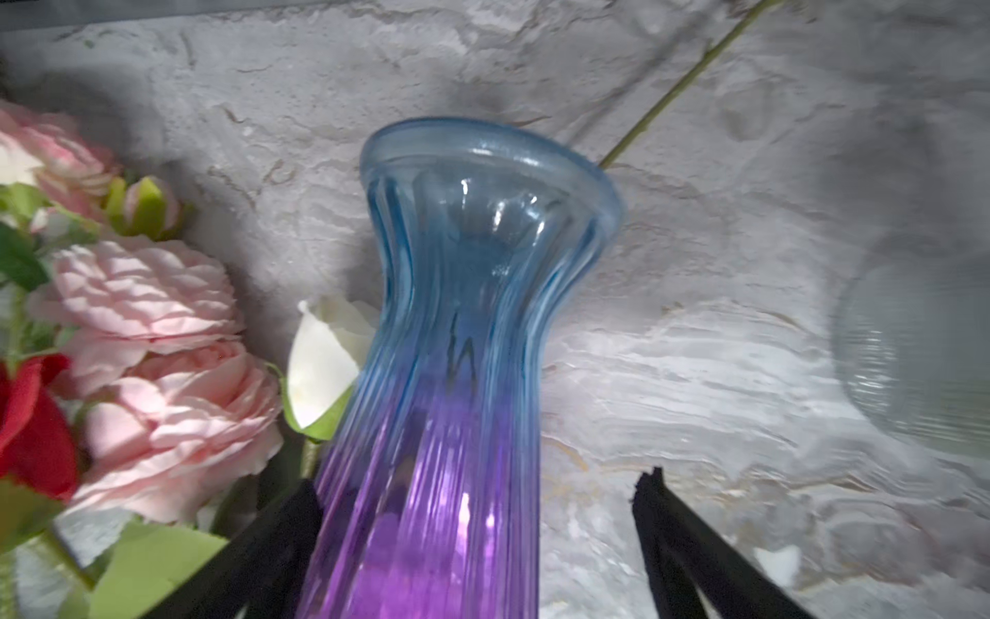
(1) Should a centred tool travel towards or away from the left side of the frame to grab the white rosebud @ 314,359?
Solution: towards
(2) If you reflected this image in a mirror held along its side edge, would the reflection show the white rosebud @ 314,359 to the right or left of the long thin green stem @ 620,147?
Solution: right
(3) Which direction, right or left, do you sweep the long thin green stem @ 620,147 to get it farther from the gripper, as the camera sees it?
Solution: right
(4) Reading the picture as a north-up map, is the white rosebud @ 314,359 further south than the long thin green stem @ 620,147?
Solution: yes
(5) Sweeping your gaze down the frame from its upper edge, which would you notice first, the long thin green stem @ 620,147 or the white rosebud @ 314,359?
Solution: the long thin green stem
